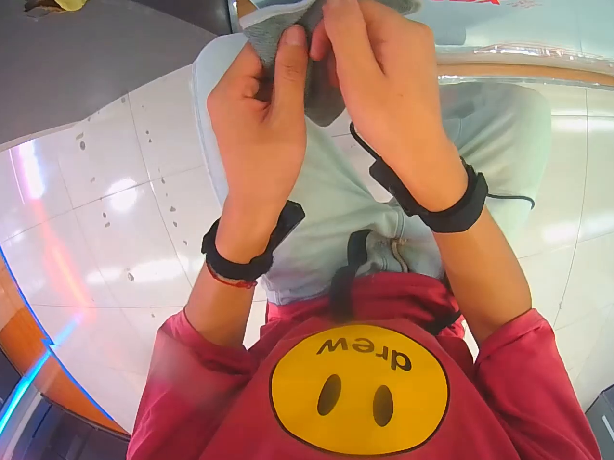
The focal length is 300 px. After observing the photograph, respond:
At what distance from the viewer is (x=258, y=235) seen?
235 mm

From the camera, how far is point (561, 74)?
63.9 centimetres

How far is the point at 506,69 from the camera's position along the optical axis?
2.275 feet

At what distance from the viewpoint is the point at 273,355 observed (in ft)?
1.019

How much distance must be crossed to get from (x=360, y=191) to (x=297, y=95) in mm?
249

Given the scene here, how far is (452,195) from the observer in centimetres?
19.4

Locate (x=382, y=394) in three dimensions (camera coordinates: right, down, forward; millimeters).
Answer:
(65, 151, 234)

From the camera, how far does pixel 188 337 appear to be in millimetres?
297

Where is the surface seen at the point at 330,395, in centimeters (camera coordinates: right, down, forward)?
(1.7, 14.8, 23.5)

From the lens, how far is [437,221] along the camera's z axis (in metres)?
0.216

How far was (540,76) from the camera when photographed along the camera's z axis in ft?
2.188

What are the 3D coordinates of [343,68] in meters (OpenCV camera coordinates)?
(0.019, -0.092, 0.150)

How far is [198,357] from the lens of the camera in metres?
0.277
